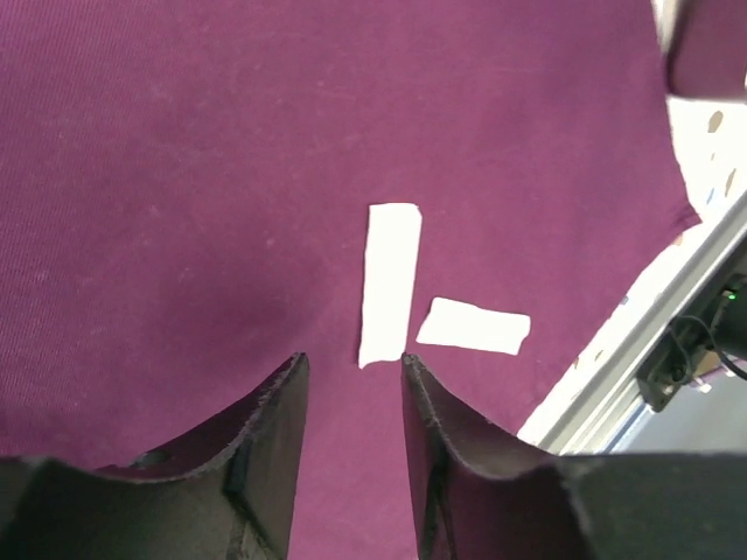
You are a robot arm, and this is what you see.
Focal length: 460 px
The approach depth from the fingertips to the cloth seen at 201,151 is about 3.7 centimeters.
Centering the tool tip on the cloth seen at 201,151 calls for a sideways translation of 4.4 centimeters left.
